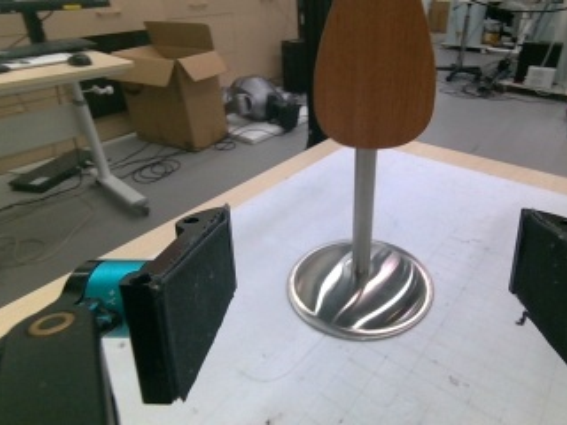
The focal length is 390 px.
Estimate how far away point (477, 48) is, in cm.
497.6
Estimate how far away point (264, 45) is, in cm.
320.2
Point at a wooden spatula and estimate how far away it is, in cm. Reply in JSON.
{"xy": [374, 85], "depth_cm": 23.7}
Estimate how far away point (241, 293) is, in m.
0.392
